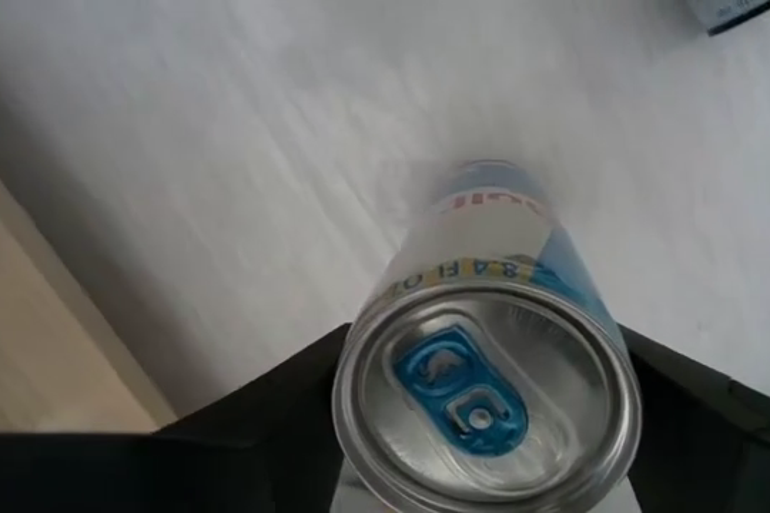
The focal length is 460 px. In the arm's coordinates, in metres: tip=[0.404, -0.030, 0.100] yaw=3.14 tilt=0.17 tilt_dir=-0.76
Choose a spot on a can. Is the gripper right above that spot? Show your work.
Can: at (485, 374)
Where the gripper would land: (470, 341)
Offset right in the picture ≈ 0.003 m
Offset up in the picture ≈ 0.009 m (measured in the arm's xy plane; from this camera angle, the point appears below the landing spot)
Picture right, in the arm's axes = (cos(yaw), sin(yaw)) = (cos(3.14), sin(3.14)) = (-1.000, 0.002)
Picture up, in the arm's axes = (-sin(yaw), cos(yaw)) = (-0.002, -1.000)
Move = offset right × picture right + offset up × picture up = 0.003 × (-1.000, 0.002) + 0.009 × (-0.002, -1.000) = (-0.003, -0.009) m
Goal = tip + move = (0.404, -0.030) + (-0.003, -0.009) = (0.401, -0.039) m
Distance to move = √((-0.003)² + (-0.009)²) = 0.009 m
Lined up (within 0.02 m)? 0.009 < 0.02, so yes
